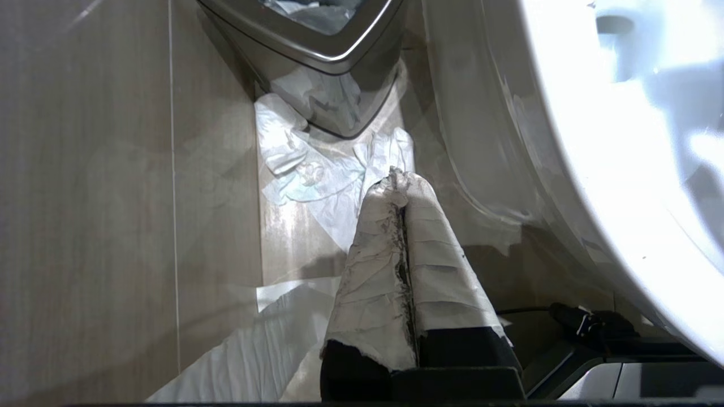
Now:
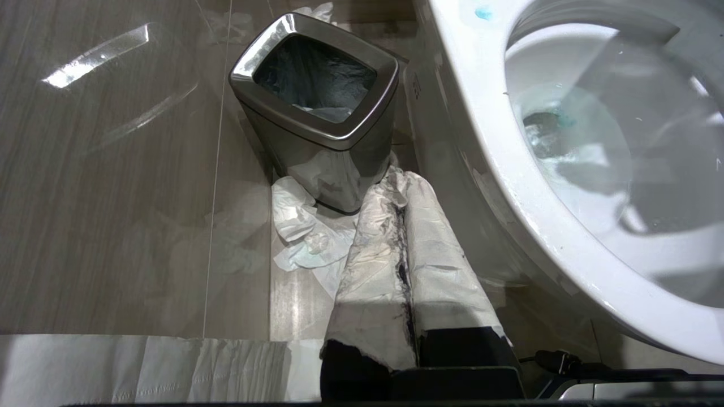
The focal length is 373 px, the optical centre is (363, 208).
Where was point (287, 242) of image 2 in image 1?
[276, 173]
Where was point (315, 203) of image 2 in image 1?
[307, 125]
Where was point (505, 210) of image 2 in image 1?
[567, 192]
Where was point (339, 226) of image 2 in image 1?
[336, 153]
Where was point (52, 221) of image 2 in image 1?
out of view
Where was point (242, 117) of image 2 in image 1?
[202, 16]
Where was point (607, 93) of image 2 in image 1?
out of view
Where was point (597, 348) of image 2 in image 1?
[613, 291]
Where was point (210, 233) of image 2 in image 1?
[172, 187]
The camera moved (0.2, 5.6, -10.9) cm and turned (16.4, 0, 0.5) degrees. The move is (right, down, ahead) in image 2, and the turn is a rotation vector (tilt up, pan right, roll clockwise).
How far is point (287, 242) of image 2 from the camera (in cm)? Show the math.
Same point in image 1: (276, 173)
Lens distortion: small
With the camera's turn undone = (276, 173) rotated by (-16.4, 0, -0.5) degrees = (275, 282)
Parallax in y = 282 - 242 = 40 px
Pixels from centre = 282 - 208 = 74 px
Depth = (focal length * move down - pixels from centre * move ahead) / parallax = (373 * 5.6 - 74 * (-10.9)) / 40 = (2088.8 - (-806.6)) / 40 = 2895.4 / 40 = 72.4 cm
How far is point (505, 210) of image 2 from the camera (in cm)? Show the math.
Same point in image 1: (567, 192)
Lens distortion: small
With the camera's turn undone = (567, 192) rotated by (-16.4, 0, -0.5) degrees = (573, 299)
Parallax in y = 299 - 210 = 89 px
Pixels from centre = 299 - 208 = 91 px
Depth = (focal length * move down - pixels from centre * move ahead) / parallax = (373 * 5.6 - 91 * (-10.9)) / 89 = (2088.8 - (-991.9)) / 89 = 3080.7 / 89 = 34.6 cm
